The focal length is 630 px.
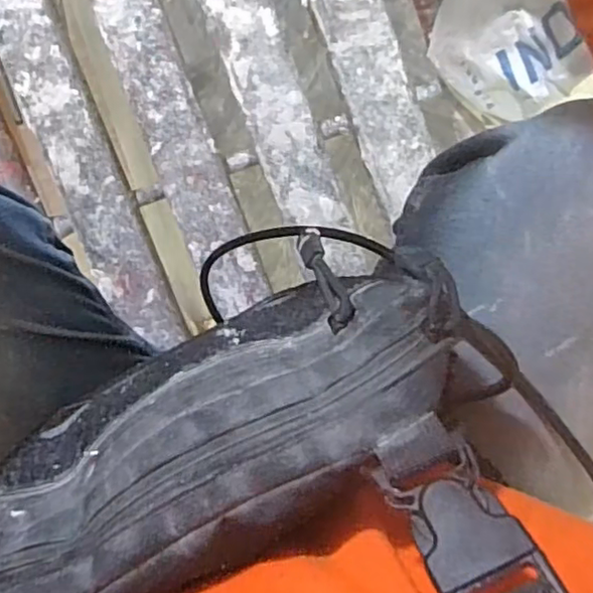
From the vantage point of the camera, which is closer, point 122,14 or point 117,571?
point 117,571

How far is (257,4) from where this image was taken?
23.80 inches

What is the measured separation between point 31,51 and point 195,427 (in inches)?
19.91

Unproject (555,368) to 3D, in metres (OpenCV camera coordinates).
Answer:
(0.120, 0.032, 0.323)

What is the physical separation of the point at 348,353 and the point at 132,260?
1.470 ft

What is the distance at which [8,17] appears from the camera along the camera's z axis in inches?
22.91

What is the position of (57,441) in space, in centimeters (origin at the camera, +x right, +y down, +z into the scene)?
(-11.1, 6.6, 29.0)

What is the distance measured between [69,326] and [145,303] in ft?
1.042

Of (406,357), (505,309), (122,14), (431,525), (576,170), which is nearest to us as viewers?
(431,525)

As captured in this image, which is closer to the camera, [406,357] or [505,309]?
[406,357]

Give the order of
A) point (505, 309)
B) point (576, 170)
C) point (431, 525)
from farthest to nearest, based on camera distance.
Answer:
1. point (505, 309)
2. point (576, 170)
3. point (431, 525)

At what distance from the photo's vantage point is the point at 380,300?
266 millimetres

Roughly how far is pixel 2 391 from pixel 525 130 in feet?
0.965

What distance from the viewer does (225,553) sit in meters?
0.256

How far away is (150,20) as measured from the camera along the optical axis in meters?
0.597

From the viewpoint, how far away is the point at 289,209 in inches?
25.92

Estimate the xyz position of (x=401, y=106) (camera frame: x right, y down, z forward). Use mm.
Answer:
(104, -194, 642)

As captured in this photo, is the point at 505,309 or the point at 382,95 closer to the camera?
the point at 505,309

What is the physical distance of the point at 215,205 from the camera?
65.2cm

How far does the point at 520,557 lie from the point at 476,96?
0.482 m

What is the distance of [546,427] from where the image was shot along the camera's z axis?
0.339 meters

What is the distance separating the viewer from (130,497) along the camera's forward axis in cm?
24.8

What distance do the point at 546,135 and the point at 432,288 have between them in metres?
0.102
